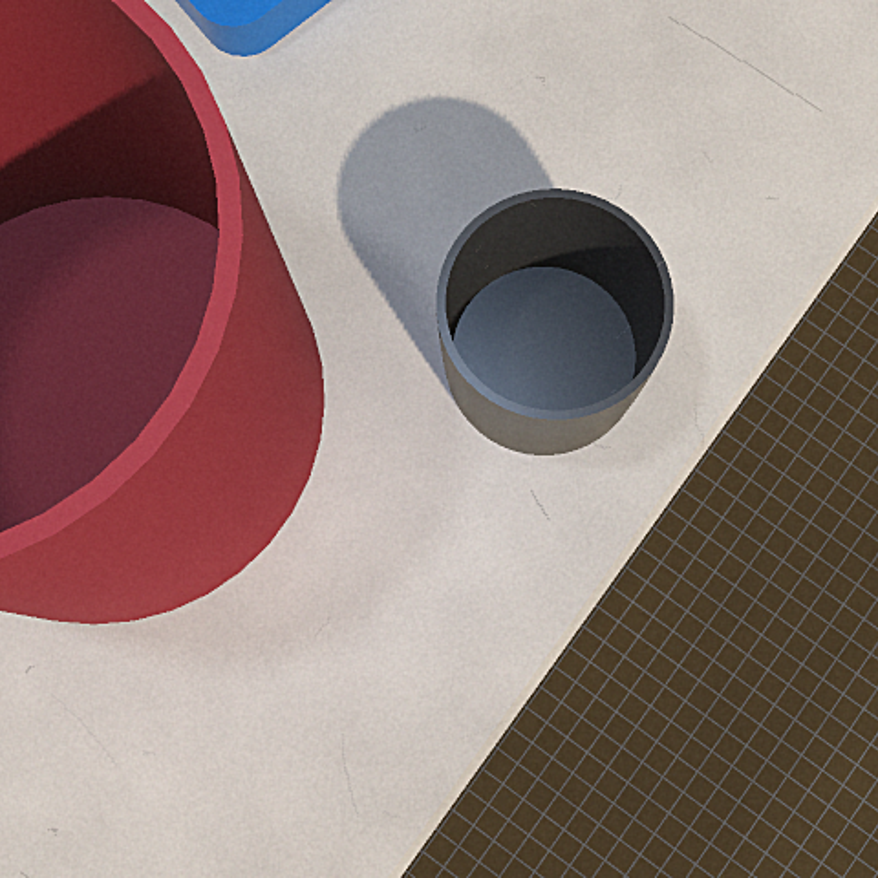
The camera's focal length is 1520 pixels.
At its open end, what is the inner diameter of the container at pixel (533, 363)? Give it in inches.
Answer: 1.5 inches
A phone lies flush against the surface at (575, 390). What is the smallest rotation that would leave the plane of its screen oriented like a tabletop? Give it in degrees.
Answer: 0°
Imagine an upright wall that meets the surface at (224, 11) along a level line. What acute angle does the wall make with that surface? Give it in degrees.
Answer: 90°
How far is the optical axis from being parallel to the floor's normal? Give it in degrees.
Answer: 10°
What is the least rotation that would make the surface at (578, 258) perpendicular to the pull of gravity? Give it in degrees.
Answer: 89°
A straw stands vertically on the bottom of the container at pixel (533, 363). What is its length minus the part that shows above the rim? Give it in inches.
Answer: 1.6 inches
